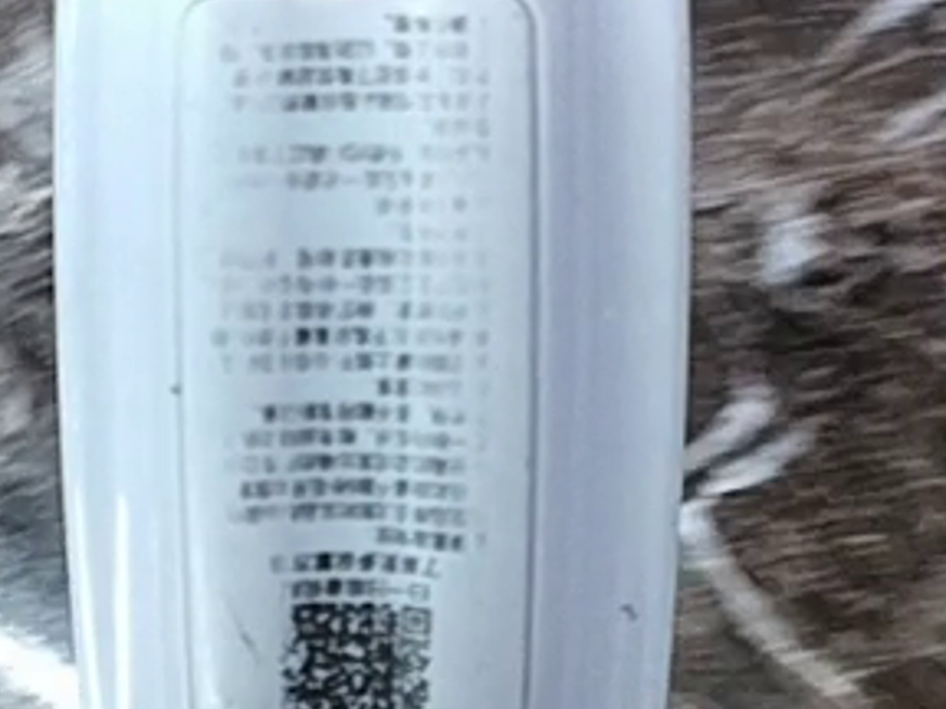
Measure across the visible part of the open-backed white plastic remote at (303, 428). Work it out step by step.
Real size ~ 4.2 cm
Edge pixels: (64, 428), (681, 428)
Apparent size = 681 - 64 = 617 px
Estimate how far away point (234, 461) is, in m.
0.071
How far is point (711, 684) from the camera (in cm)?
17.5
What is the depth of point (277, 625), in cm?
7.1
